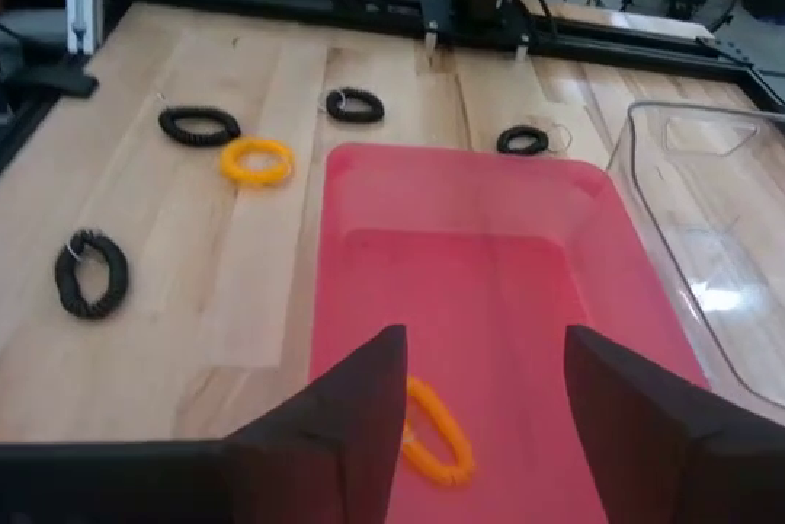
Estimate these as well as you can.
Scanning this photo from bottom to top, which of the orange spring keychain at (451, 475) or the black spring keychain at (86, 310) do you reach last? The black spring keychain.
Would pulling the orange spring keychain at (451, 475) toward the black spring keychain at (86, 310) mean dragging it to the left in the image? Yes.
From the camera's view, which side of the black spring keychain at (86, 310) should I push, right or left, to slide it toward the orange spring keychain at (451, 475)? Left.
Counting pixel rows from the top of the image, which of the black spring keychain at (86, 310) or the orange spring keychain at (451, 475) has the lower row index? The black spring keychain.
